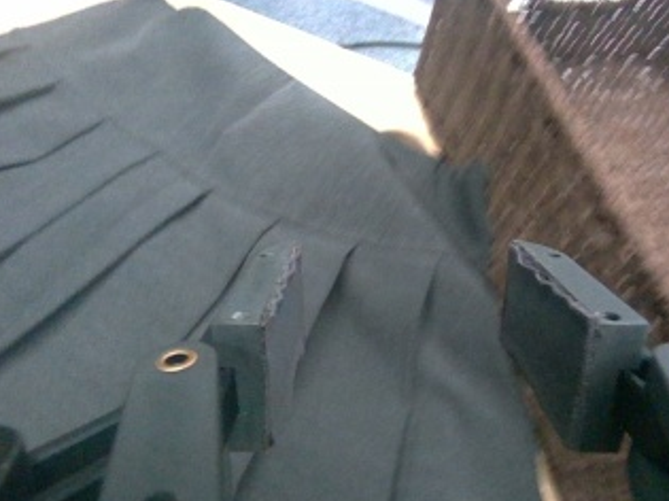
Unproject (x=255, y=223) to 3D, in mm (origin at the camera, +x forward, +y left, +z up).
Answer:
(303, 50, 17)

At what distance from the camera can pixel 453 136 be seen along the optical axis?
0.316 m

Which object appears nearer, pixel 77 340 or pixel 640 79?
pixel 77 340

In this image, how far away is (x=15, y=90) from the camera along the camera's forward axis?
340mm

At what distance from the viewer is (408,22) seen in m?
1.515

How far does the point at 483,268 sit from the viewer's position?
28.2 cm

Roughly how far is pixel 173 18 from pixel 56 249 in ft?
0.766

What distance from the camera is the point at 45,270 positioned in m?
0.277

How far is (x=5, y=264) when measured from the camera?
27.7 centimetres

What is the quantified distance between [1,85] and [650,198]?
478 millimetres

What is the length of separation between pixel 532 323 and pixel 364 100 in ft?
1.042

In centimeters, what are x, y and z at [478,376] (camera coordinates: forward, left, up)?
(25.7, -8.2, -7.2)

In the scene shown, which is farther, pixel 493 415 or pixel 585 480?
pixel 493 415

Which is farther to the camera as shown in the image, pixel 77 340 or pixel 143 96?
pixel 143 96

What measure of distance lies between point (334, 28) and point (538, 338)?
155.8 centimetres

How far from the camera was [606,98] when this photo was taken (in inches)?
15.26

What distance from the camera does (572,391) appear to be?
0.235 ft
